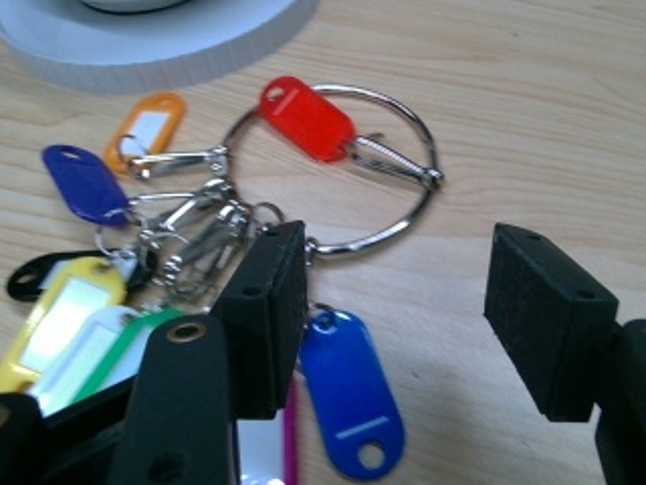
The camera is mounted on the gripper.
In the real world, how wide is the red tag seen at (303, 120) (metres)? 0.022 m
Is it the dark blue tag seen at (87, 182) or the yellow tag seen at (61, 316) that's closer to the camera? the yellow tag
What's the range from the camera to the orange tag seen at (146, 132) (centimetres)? 18.1 cm
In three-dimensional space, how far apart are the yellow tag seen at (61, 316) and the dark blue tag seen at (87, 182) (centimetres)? 5.2 cm
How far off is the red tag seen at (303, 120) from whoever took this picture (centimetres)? 17.7 cm
